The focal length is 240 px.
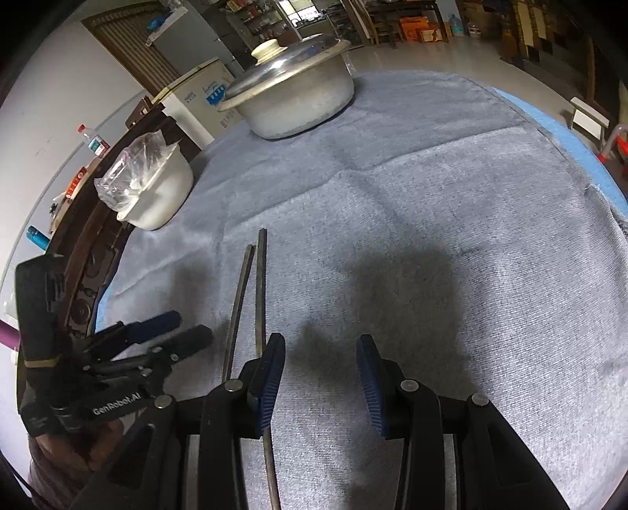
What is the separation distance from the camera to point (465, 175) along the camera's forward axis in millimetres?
161

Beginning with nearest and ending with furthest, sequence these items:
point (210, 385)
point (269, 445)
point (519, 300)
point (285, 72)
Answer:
point (519, 300) → point (269, 445) → point (210, 385) → point (285, 72)

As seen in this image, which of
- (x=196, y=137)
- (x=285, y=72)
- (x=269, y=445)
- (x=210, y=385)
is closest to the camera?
(x=269, y=445)

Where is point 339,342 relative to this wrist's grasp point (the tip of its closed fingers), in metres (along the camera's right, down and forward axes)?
(0.013, 0.006, 0.021)

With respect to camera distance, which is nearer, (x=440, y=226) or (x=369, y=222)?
(x=440, y=226)

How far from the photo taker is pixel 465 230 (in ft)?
0.472

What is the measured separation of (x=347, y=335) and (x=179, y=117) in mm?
1729

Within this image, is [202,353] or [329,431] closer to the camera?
[329,431]

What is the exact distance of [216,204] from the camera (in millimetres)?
303

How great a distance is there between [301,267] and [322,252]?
0.067 ft

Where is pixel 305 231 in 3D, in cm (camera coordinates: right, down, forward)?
(-1.1, -3.9, 20.6)

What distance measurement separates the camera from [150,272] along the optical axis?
31.6 cm

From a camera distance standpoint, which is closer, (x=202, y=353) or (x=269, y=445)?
(x=269, y=445)

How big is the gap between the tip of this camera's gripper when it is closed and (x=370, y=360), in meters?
0.040

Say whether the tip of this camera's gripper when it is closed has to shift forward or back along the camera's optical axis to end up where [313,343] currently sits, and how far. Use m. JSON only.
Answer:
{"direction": "forward", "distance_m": 0.028}

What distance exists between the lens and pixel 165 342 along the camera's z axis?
5.40 inches

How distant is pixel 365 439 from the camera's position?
4.56 inches

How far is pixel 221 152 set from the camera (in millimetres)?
409

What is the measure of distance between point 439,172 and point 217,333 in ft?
0.786

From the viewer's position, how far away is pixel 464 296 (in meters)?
0.127

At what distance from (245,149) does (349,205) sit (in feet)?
0.882

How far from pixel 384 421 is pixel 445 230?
0.439 feet

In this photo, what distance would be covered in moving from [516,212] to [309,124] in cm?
27.1

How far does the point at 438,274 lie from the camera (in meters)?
0.141

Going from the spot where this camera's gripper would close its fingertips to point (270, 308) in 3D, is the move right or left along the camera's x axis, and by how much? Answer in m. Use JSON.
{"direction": "left", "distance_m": 0.039}

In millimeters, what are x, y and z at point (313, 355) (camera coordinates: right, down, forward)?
(-3, 52, 154)

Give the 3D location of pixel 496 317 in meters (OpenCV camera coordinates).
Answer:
(0.106, 0.024, 0.113)
